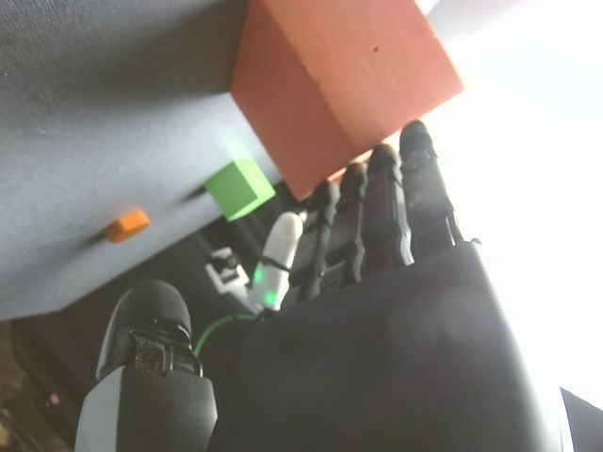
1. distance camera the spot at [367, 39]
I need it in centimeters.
17.5 centimeters
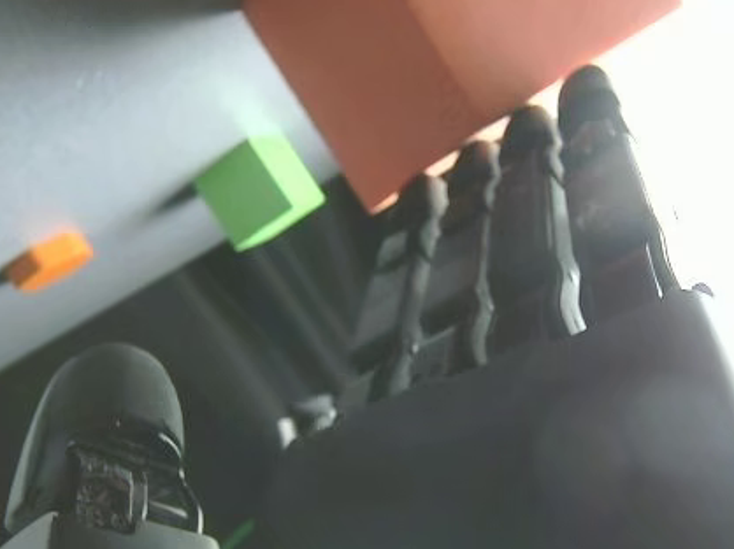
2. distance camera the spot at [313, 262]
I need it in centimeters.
96.3 centimeters
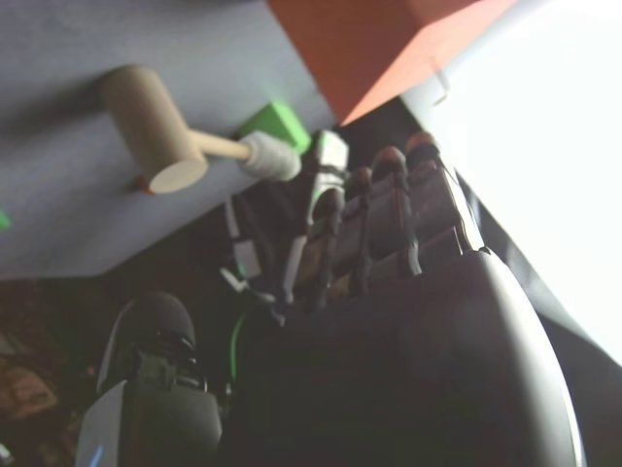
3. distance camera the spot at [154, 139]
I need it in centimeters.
19.6 centimeters
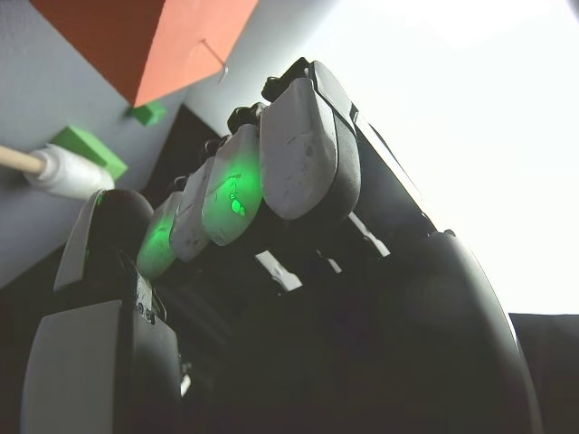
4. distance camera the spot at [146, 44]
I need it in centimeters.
18.3 centimeters
